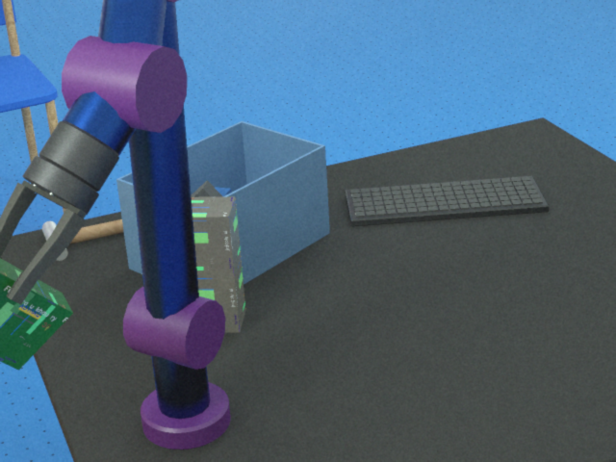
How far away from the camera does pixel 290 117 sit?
4357 mm

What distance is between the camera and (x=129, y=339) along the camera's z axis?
154.9cm

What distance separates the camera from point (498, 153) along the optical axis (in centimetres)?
237.8

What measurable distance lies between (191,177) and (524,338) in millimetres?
665

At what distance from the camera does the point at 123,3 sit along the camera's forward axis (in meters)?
1.28

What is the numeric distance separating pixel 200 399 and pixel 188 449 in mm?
67

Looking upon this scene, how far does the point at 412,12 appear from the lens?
539.9cm

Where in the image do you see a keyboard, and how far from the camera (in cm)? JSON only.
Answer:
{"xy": [445, 200], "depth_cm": 216.5}

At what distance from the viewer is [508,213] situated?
2.13 m

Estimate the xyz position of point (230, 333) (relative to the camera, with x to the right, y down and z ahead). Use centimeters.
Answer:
(-12.0, 15.9, 183.5)

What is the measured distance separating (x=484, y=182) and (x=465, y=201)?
0.293 ft

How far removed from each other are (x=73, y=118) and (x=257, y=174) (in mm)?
941

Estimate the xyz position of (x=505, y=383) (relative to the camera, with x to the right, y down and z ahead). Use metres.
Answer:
(0.281, 0.216, 1.678)

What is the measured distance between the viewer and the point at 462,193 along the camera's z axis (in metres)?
2.19

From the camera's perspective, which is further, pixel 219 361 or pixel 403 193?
pixel 403 193

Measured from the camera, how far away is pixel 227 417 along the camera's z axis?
161.2 centimetres

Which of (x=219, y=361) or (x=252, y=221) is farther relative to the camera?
(x=252, y=221)

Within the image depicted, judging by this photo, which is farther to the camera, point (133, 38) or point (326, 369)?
point (326, 369)
